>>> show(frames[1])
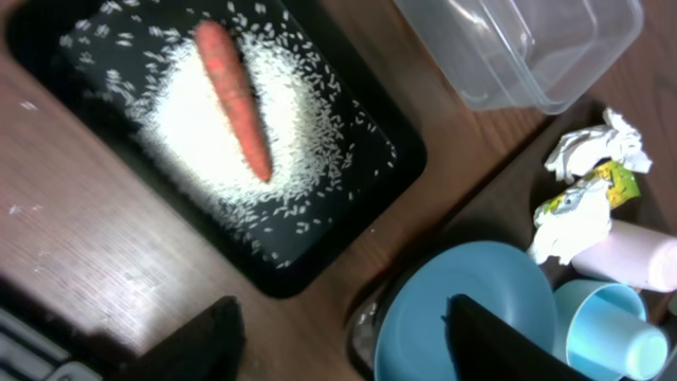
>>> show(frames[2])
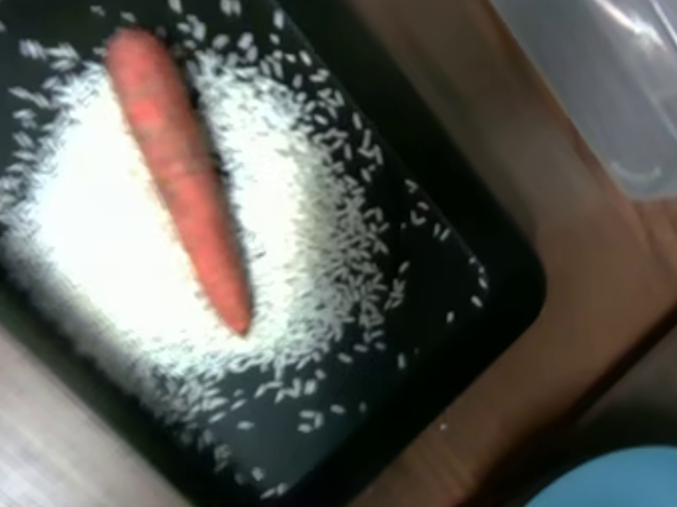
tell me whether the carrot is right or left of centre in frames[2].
left
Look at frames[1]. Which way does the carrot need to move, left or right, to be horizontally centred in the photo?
right
